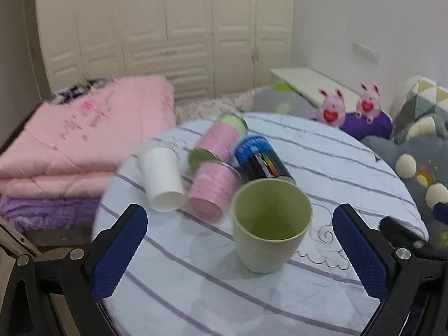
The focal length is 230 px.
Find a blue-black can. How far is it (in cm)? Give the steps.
Position in the image: (261, 161)
Endpoints: (245, 177), (277, 155)
Apparent size = sqrt((277 - 245)^2 + (177 - 155)^2) = 39 px
Physical size: about 6.0 cm
Depth = focal length * physical size / apparent size = 230 * 6.0 / 39 = 35.4 cm
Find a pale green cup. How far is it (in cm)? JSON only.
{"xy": [270, 226], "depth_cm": 24.9}
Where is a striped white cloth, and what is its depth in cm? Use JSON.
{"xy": [206, 302], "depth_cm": 20.2}
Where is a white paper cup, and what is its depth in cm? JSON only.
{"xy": [162, 177], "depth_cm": 30.4}
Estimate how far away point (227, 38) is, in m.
1.833
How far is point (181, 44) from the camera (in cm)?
173.4
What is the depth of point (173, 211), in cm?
31.6
